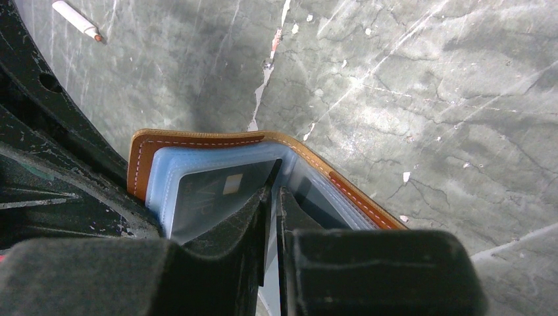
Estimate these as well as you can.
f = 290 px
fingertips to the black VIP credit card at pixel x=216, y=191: 33 millimetres
